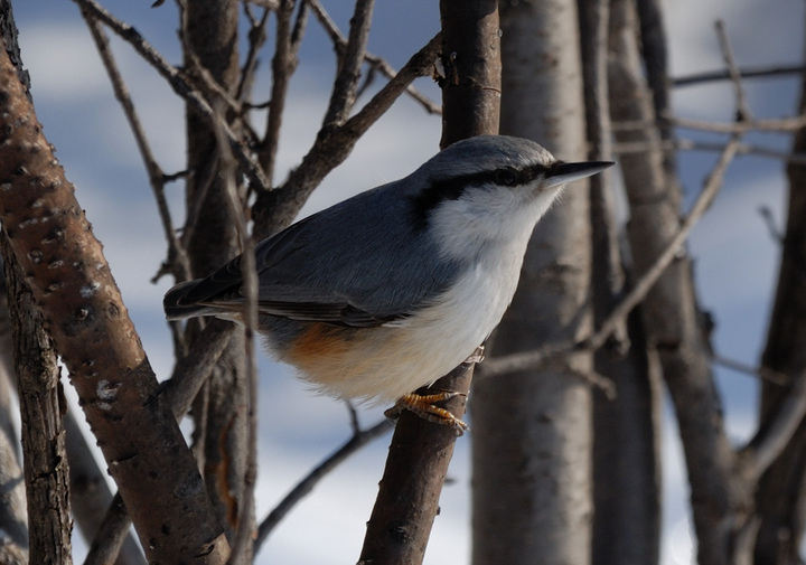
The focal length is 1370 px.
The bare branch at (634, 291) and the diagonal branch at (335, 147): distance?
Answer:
0.17 metres
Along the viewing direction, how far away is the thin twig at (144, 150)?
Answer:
0.43 metres
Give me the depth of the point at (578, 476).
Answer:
0.50 metres
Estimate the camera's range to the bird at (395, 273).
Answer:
0.39 metres
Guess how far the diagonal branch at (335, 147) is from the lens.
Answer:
0.39 metres
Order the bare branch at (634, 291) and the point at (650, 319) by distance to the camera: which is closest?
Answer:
the bare branch at (634, 291)
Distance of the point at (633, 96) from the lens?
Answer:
0.61 metres
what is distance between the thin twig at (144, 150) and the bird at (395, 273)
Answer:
0.10 metres
